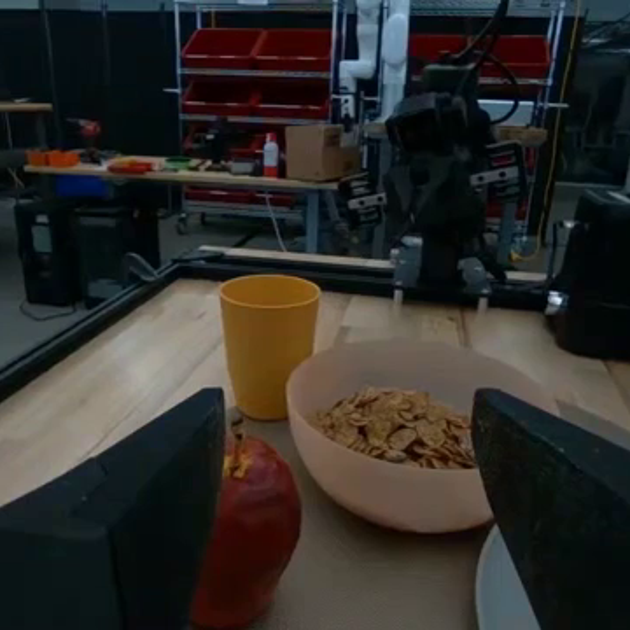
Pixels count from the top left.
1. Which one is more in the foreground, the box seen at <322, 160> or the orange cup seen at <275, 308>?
It looks like the orange cup is nearer.
